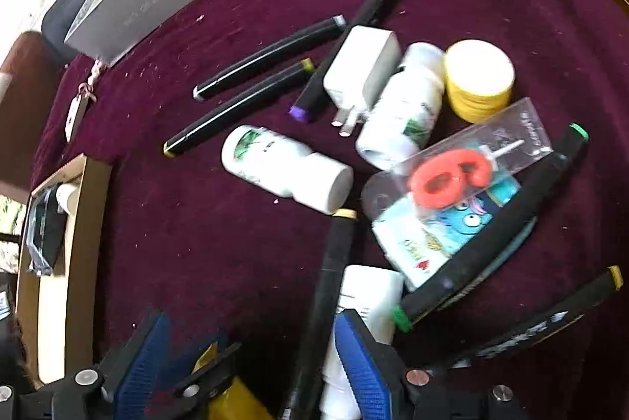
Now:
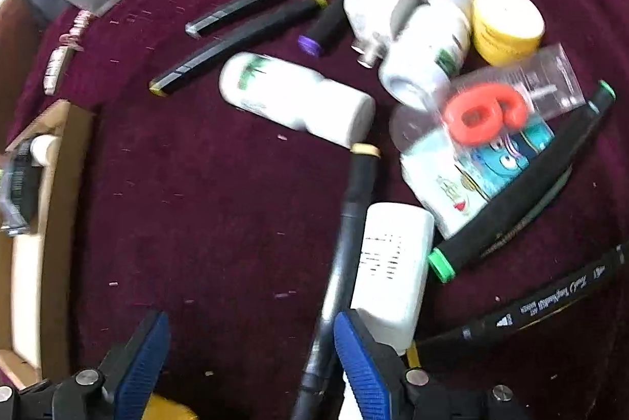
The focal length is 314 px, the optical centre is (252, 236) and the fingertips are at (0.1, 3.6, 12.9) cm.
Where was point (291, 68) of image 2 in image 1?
[279, 143]
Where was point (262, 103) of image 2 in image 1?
[255, 176]
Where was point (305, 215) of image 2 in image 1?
[293, 273]
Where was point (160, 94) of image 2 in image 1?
[169, 155]
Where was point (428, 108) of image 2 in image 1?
[399, 174]
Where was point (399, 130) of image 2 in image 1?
[371, 199]
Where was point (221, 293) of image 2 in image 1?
[222, 338]
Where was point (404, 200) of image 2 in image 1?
[375, 262]
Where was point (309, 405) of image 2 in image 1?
out of view
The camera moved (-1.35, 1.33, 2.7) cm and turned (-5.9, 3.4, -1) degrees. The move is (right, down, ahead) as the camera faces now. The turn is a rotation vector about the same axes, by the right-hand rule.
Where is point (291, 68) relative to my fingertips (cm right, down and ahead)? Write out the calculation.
Same point in image 1: (279, 143)
Lens distortion: too large to triangulate
Depth ~ 14.1 cm
Right of the camera ~ 1.9 cm
Down from the camera ~ -8.5 cm
Offset = (right, down, depth) - fingertips = (1.9, -8.5, 14.1) - (0.1, 3.6, 12.9) = (1.8, -12.1, 1.2) cm
Between the fingers? no
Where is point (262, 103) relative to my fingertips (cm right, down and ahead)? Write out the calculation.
Same point in image 1: (255, 176)
Lens distortion: too large to triangulate
Depth ~ 14.6 cm
Right of the camera ~ 0.5 cm
Down from the camera ~ -6.6 cm
Offset = (right, down, depth) - fingertips = (0.5, -6.6, 14.6) - (0.1, 3.6, 12.9) = (0.4, -10.2, 1.7) cm
Between the fingers? no
